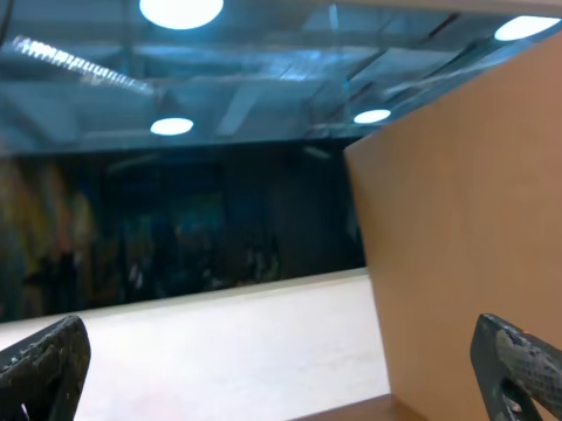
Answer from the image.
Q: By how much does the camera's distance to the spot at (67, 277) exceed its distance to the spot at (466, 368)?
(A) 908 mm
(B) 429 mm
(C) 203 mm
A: C
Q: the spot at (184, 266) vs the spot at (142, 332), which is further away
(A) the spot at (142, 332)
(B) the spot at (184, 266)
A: B
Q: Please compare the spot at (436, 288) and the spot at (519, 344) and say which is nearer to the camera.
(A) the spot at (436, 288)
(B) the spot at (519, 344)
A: B
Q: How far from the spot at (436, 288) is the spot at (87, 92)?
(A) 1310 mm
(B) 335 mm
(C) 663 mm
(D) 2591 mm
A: A
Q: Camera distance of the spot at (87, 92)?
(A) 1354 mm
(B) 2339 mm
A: A
